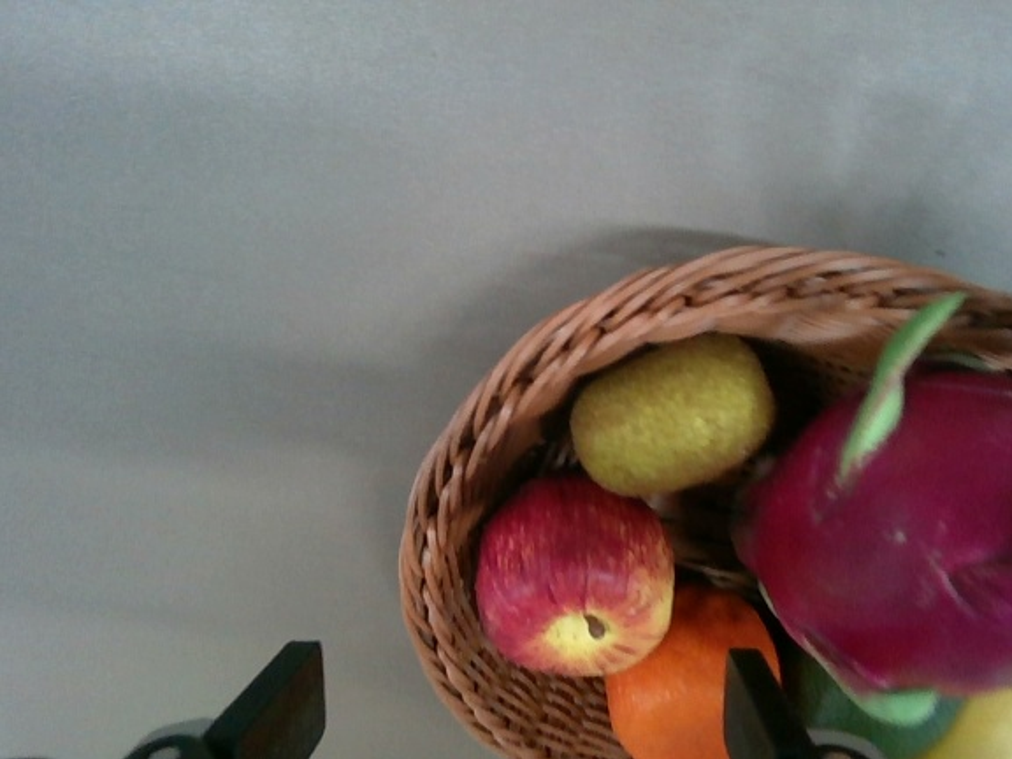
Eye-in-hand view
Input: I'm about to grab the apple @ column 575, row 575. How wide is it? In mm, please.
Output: Approx. 67 millimeters
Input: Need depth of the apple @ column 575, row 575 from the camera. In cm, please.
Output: Approx. 21.8 centimeters
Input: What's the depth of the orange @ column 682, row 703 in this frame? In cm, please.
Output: Approx. 24.4 centimeters
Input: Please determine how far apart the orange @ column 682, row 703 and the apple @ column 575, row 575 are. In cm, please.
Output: Approx. 7.0 centimeters
